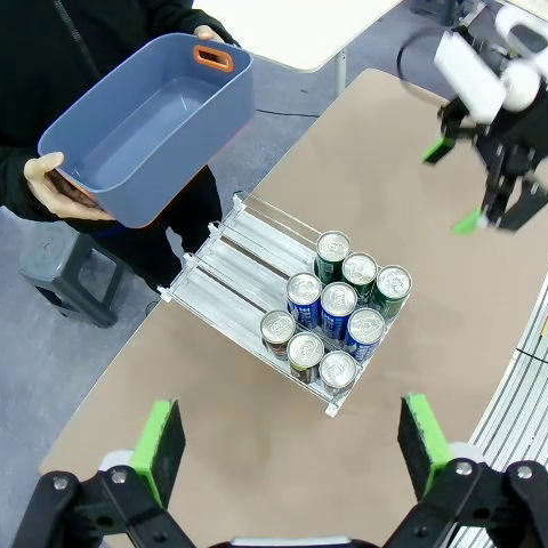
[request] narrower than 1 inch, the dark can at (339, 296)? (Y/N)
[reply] N
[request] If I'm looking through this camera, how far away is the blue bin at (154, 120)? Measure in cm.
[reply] approximately 58.7 centimeters
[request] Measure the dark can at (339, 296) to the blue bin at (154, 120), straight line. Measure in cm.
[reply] approximately 39.2 centimeters
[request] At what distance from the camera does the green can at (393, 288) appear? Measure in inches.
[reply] approximately 22.6 inches
